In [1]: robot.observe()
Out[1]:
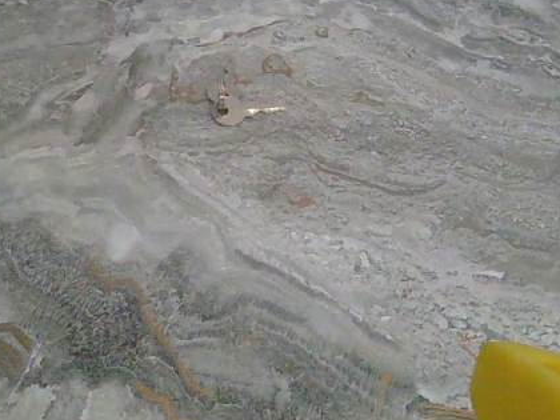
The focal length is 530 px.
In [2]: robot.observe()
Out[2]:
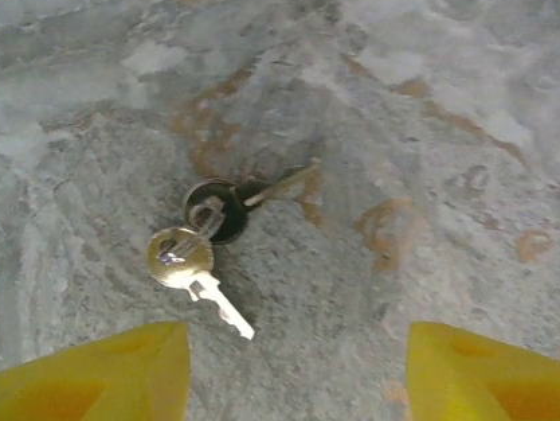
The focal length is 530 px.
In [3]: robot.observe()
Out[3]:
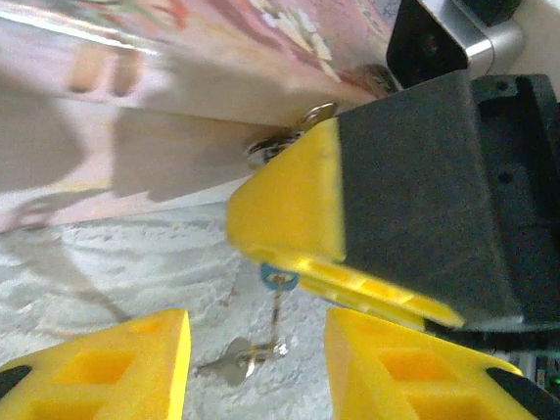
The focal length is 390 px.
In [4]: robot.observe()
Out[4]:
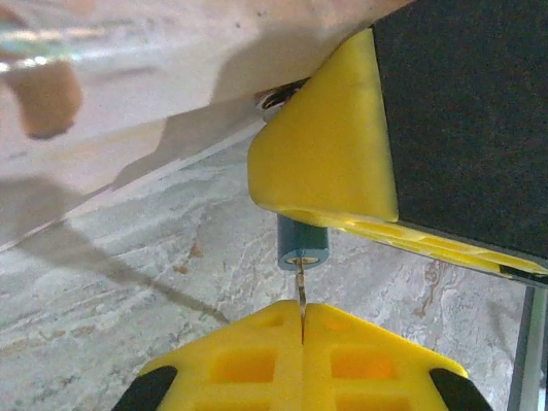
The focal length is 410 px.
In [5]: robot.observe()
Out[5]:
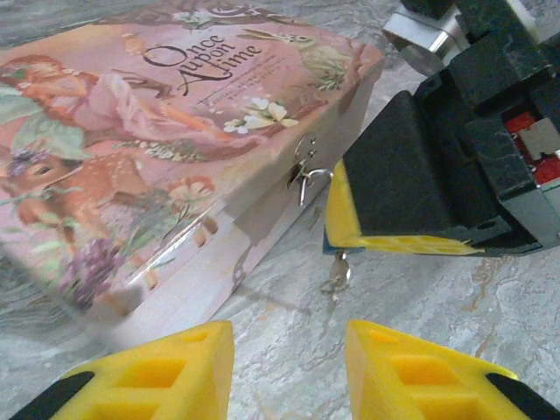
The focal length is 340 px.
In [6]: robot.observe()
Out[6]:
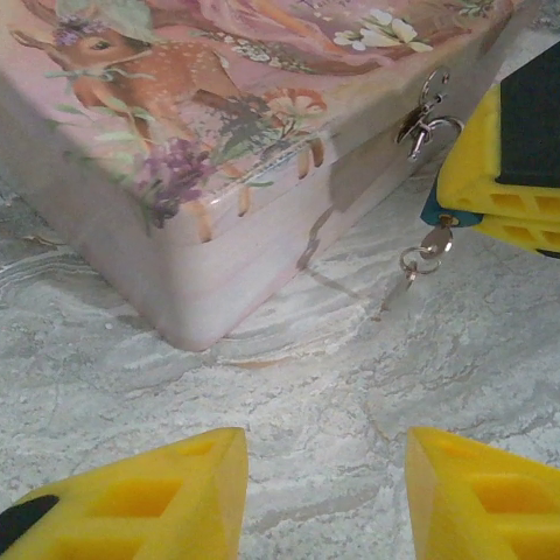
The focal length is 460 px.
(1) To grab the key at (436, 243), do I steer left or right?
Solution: Relative to my fingers, the key at (436, 243) is on my right.
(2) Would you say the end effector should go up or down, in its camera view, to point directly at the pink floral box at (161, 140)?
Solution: The gripper, to aim squarely at the pink floral box at (161, 140), must move in the image up.
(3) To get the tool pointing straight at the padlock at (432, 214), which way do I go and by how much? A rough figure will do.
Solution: For the TCP to aim directly at the padlock at (432, 214), the required in-plane correction is 0.04 metres to the right and 0.02 metres up.
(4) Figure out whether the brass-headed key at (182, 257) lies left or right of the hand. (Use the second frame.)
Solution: Aligning the TCP with the brass-headed key at (182, 257) requires a shift to the left.
